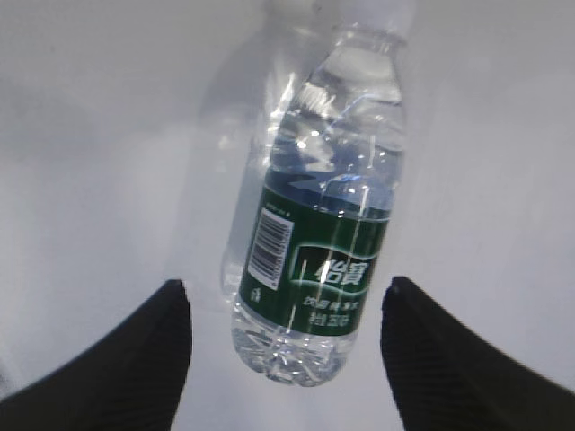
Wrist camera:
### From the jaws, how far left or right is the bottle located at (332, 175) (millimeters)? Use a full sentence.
Seen from the wrist camera, the bottle located at (332, 175) is offset from the fingertips by 21 mm right.

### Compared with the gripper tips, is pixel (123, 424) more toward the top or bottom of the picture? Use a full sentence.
Pixel (123, 424) is closer to the bottom edge than the gripper tips.

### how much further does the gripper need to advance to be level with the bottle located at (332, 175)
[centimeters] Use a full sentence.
The along-axis distance from the fingertips to the bottle located at (332, 175) works out to 6.9 cm.

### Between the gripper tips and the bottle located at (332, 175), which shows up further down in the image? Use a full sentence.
In the image, the gripper tips appear further down.

